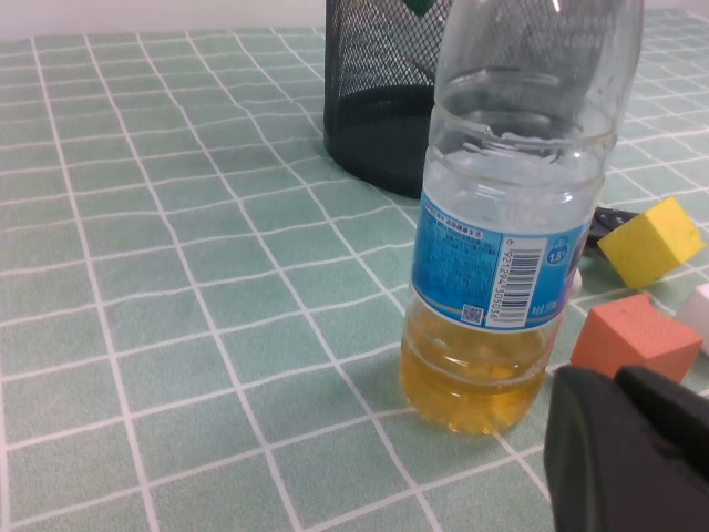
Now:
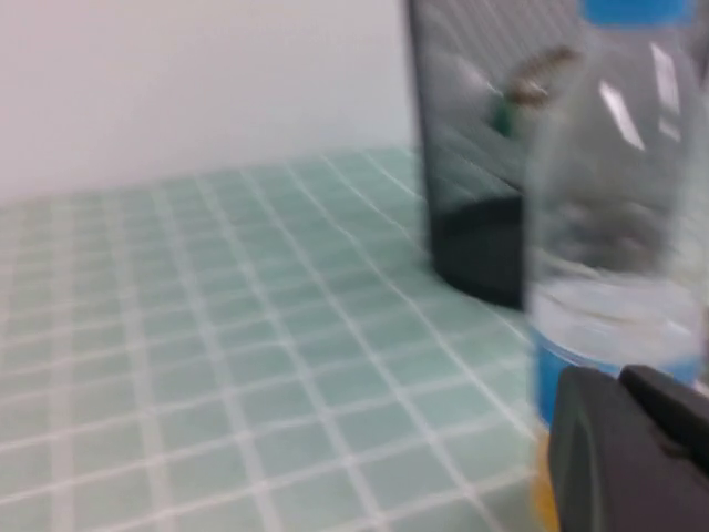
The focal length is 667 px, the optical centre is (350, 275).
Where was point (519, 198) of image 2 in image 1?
[426, 87]
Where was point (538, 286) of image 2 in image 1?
[434, 150]
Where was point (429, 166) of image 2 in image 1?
[334, 37]
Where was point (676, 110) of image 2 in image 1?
out of view
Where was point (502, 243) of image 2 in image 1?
[404, 130]
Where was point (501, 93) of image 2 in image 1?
out of view
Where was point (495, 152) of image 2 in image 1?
[405, 29]
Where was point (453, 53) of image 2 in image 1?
out of view
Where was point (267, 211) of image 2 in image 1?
[155, 77]
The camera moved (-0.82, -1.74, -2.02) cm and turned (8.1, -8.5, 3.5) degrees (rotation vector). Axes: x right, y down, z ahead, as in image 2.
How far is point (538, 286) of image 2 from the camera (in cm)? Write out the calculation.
Same point in image 1: (434, 150)
Lens distortion: small
Corrected for the turn = (434, 150) rotated by (-8.1, 8.5, -3.5) degrees = (530, 236)
Shift in y = 236 - 286 = -50 px
Pixels from centre = 236 - 275 = -39 px
Depth = (focal length * move down - pixels from centre * move ahead) / shift = (667 * (-1.74) - (-39) * (-2.02)) / (-50) = (-1160.58 - 78.78) / (-50) = -1239.36 / (-50) = 24.8 cm
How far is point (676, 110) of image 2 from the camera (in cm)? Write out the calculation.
Same point in image 1: out of view, so can't triangulate
Depth by eye ≈ 21.2 cm
